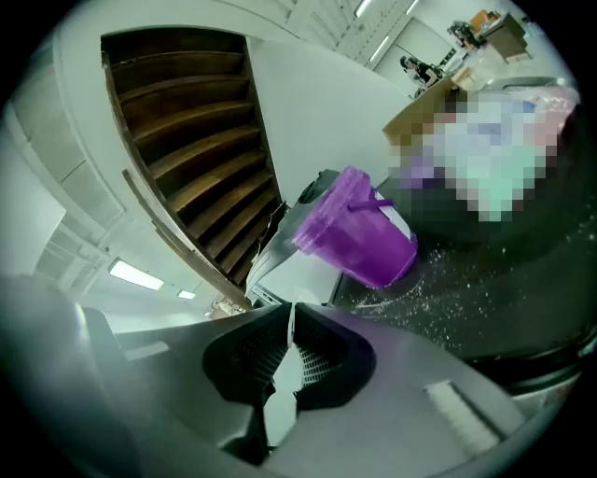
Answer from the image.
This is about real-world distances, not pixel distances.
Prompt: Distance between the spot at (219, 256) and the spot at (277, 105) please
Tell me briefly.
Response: Just about 1652 millimetres.

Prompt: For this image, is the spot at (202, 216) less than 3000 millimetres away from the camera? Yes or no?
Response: yes

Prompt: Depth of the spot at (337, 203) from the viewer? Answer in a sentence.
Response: It's 154 millimetres away.

